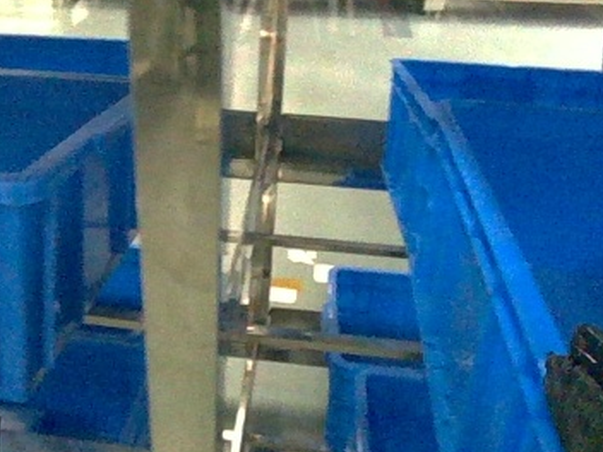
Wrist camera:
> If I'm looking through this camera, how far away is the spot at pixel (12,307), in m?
0.438 m
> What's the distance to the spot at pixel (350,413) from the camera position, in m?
0.984 m
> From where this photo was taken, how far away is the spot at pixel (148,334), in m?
0.343 m
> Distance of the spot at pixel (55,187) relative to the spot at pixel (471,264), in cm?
26.3 cm
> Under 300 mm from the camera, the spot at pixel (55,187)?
no
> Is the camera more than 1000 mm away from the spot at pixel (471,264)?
no
